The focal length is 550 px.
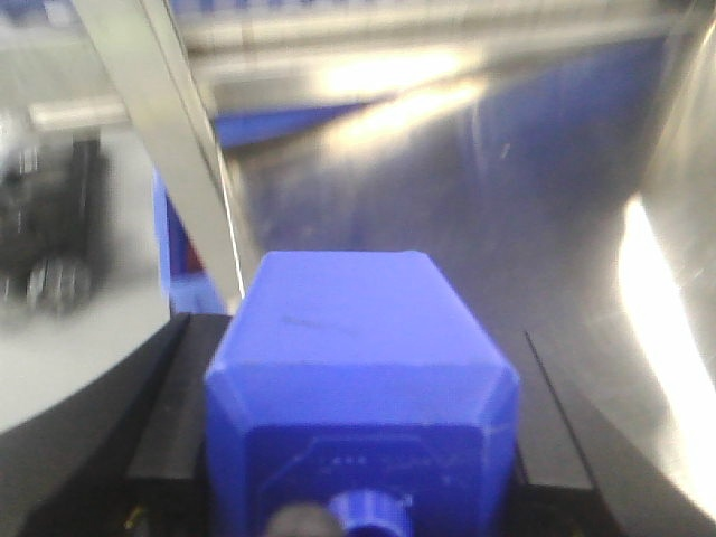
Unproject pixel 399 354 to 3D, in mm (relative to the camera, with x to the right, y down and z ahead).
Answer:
(8, 15, 77)

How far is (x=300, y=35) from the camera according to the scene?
0.534 m

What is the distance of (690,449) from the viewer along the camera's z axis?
0.322m

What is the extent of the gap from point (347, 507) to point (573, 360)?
0.332 meters

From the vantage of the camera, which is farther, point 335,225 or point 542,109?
point 542,109

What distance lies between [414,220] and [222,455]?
392mm

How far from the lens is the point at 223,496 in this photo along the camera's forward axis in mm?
73

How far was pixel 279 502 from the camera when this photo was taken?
0.235 feet

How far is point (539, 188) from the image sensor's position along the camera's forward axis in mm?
463

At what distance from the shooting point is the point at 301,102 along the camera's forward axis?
1.779ft

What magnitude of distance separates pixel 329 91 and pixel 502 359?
0.500 metres

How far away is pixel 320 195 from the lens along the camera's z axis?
48.3cm

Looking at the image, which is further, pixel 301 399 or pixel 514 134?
pixel 514 134

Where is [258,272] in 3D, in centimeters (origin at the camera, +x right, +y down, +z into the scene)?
(-1.7, 0.6, 11.1)

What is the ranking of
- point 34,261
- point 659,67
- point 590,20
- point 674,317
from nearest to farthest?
point 674,317, point 659,67, point 590,20, point 34,261

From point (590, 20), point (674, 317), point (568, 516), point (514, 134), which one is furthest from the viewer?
point (590, 20)

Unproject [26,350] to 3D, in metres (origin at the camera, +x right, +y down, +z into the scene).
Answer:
(-0.782, 0.266, 1.376)

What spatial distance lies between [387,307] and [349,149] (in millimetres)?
433

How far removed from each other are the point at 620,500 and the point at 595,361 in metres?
0.327

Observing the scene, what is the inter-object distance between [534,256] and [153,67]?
1.115 ft

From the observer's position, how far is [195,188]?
1.847 feet

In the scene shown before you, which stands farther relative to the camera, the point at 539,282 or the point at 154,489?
the point at 539,282

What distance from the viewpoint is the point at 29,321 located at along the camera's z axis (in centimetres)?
142.2
